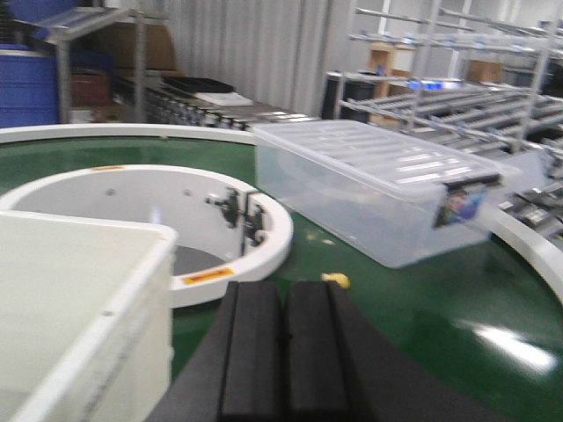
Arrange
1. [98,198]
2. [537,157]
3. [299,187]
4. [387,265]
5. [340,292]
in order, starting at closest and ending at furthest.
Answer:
[340,292] < [387,265] < [299,187] < [98,198] < [537,157]

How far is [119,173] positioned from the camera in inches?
46.29

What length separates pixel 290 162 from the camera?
1.073m

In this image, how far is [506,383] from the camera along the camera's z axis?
576mm

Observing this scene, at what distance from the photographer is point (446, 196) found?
82.7 centimetres

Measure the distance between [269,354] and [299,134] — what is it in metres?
1.097

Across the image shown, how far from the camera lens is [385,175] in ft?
2.801

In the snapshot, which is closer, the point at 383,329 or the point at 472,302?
the point at 383,329

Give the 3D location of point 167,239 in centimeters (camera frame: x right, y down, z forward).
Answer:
(-10.6, 4.0, 40.9)

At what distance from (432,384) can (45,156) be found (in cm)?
151.8

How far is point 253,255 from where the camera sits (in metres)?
0.779

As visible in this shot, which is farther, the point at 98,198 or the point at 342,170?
the point at 98,198

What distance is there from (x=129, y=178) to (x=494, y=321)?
0.933m

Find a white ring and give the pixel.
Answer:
(132, 198)

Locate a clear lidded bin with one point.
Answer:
(379,188)

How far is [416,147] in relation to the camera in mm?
1118

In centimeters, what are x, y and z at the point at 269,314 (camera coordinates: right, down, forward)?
(-0.3, 2.8, 10.3)

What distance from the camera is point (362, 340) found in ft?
0.306

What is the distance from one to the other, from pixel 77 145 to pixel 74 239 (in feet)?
4.023
